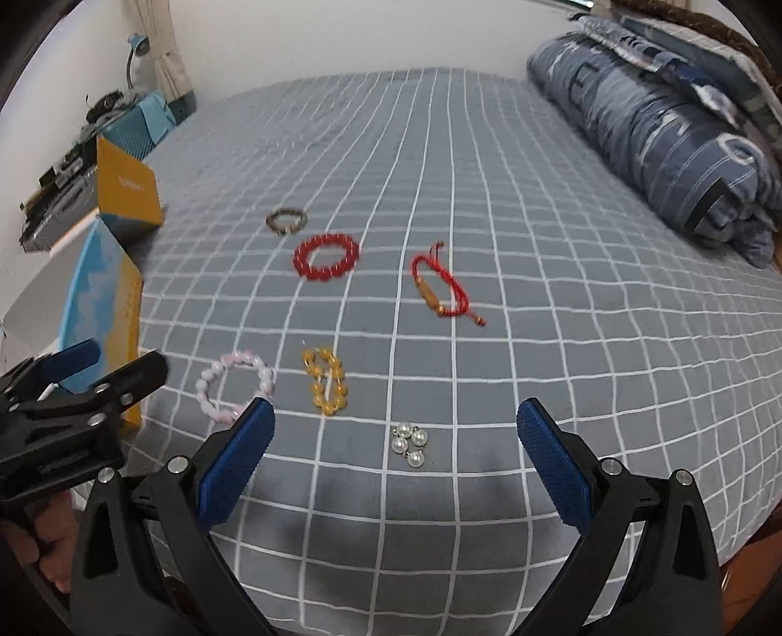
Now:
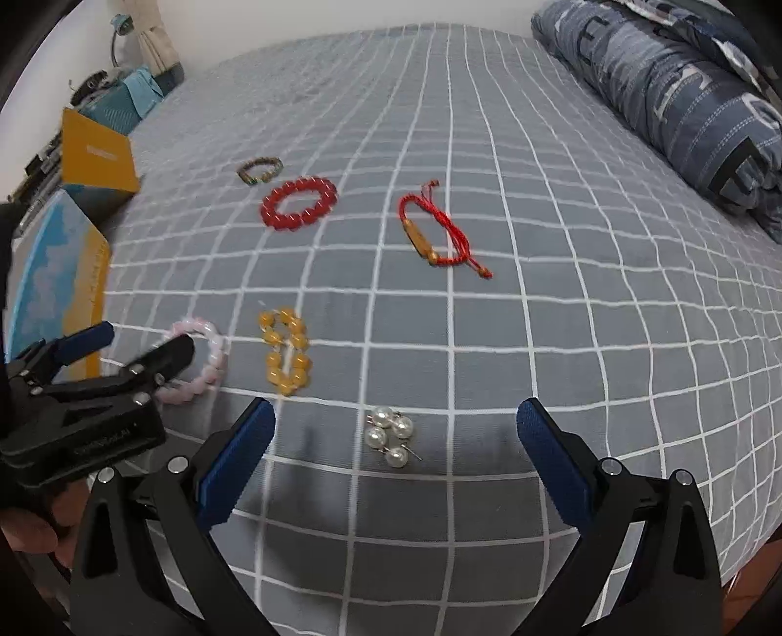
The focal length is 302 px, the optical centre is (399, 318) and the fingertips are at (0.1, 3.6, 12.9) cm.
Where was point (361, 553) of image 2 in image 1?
[389, 533]
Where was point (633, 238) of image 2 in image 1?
[605, 285]
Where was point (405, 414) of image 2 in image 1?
[421, 428]
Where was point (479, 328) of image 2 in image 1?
[476, 363]
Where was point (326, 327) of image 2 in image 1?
[358, 363]
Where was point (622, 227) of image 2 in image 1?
[595, 276]
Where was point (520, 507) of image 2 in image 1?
[511, 504]
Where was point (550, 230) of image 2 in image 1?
[533, 283]
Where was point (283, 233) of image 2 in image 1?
[315, 283]
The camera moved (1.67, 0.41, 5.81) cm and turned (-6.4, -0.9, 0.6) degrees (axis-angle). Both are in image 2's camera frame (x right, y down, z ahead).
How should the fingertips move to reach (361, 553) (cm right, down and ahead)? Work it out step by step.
Same point in image 1: (389, 533)
Lens distortion: too large to triangulate
Depth by eye ≈ 11.5 cm
Right of the camera ≈ -1.9 cm
Down from the camera ≈ 11.6 cm
Offset = (right, down, depth) − fingertips = (-1.9, 11.6, 11.5) − (0.1, 3.6, 12.9) = (-2.0, 8.0, -1.4) cm
Between the fingers? no
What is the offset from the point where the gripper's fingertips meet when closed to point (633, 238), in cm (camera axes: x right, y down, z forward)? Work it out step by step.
Same point in image 1: (605, 285)
Lens distortion: too large to triangulate
Depth by eye ≈ 20.4 cm
Right of the camera ≈ 21.1 cm
Down from the camera ≈ -7.3 cm
Offset = (right, down, depth) − fingertips = (21.1, -7.3, 20.4) − (0.1, 3.6, 12.9) = (21.0, -10.9, 7.5) cm
Between the fingers? no
